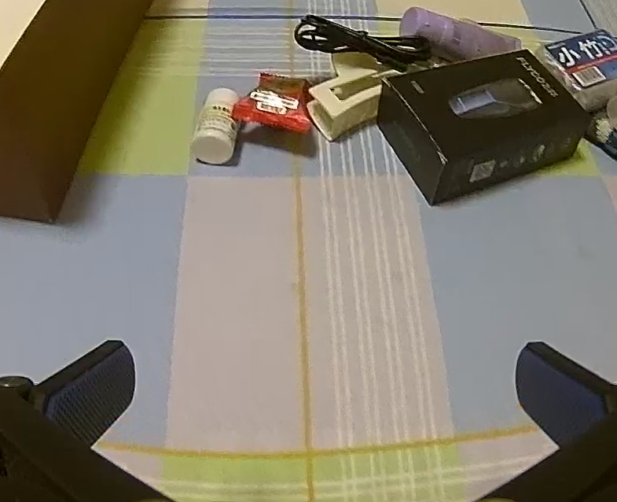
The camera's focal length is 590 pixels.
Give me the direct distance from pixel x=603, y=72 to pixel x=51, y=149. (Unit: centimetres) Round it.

~39 centimetres

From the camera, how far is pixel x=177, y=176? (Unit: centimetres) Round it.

~37 centimetres

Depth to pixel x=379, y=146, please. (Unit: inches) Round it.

~15 inches

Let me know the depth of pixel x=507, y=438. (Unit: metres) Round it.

~0.29 metres

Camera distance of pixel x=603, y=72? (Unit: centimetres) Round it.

~39 centimetres

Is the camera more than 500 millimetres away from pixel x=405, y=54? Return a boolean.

false

